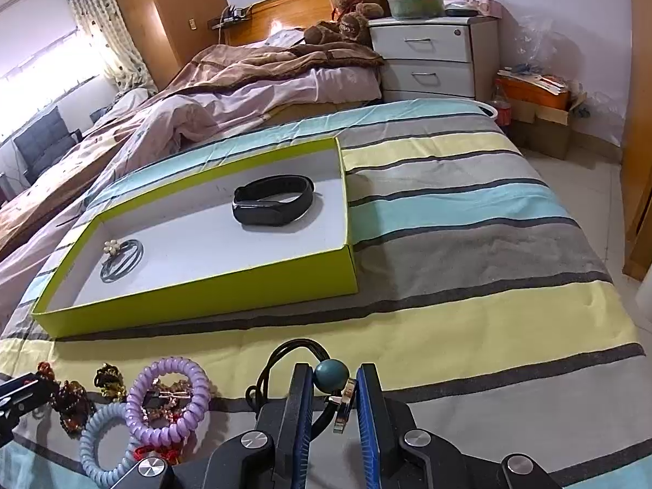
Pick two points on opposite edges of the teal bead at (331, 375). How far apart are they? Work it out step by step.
Actual size ≈ 1.2 cm
Edge pixels: (331, 359), (331, 393)
Size in pixels = 393 − 359 = 34 px
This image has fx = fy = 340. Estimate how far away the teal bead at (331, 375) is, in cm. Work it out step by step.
Depth = focal length × actual size ÷ size in pixels = 340 × 1.2 ÷ 34 = 12.0 cm
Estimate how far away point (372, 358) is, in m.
0.160
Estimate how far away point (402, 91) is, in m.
1.136
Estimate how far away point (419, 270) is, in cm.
18.8
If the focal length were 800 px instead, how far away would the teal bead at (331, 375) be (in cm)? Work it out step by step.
Depth = focal length × actual size ÷ size in pixels = 800 × 1.2 ÷ 34 = 28.2 cm
